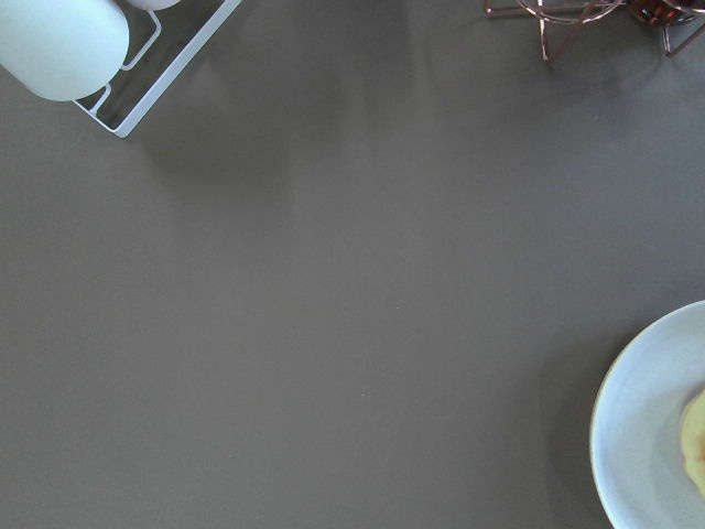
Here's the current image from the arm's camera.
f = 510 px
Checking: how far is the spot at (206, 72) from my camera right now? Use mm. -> 388
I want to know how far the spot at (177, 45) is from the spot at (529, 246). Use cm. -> 30
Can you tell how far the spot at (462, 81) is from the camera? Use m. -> 0.38
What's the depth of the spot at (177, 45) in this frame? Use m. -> 0.39
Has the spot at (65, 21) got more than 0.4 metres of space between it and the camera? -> no
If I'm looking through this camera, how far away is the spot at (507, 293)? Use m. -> 0.36
